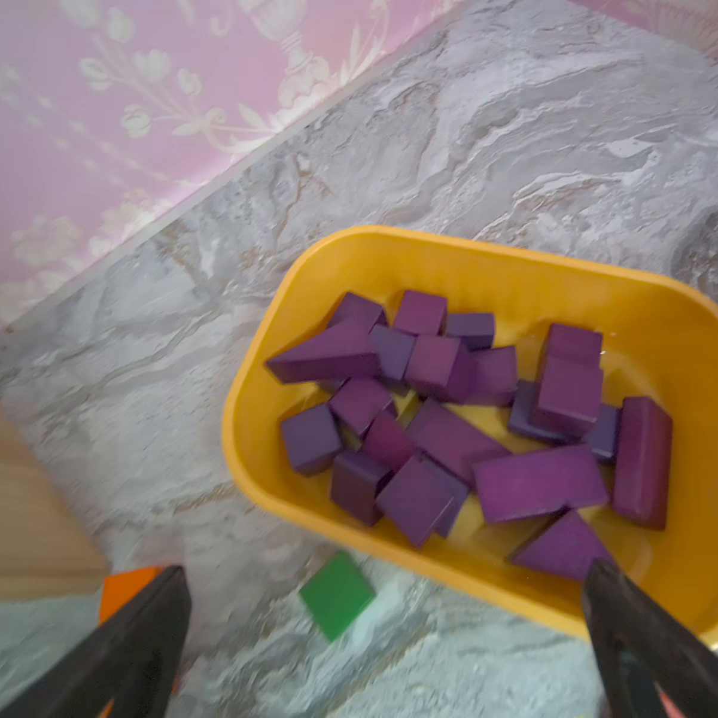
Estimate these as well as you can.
[request] How far is the purple wedge @ (560, 547) from my fingertips?
[reply] 13.5 centimetres.
